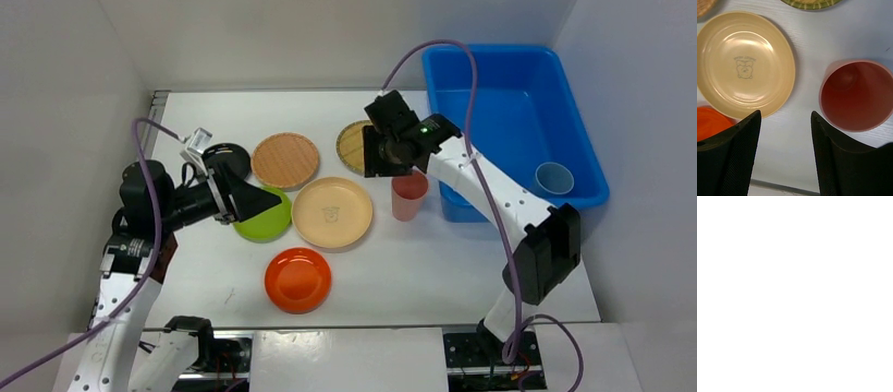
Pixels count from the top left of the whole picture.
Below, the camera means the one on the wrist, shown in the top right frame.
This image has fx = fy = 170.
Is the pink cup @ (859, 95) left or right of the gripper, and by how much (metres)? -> About 0.113 m to the right, I think.
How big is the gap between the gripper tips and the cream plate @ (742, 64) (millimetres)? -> 208 mm, roughly.
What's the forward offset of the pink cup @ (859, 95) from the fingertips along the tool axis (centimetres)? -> Around 8.7 cm to go.
